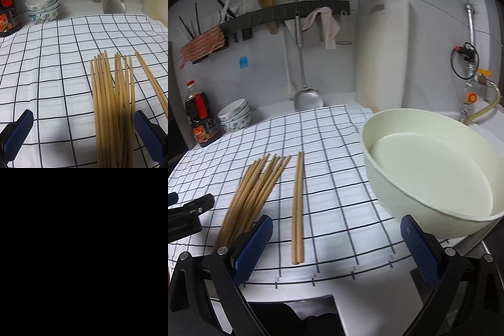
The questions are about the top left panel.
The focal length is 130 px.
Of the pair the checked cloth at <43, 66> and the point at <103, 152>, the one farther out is the checked cloth at <43, 66>.
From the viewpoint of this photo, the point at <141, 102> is 8.1 inches away.
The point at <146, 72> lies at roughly 9.8 inches from the camera.
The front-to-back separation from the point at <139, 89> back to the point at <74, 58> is 2.1 inches.
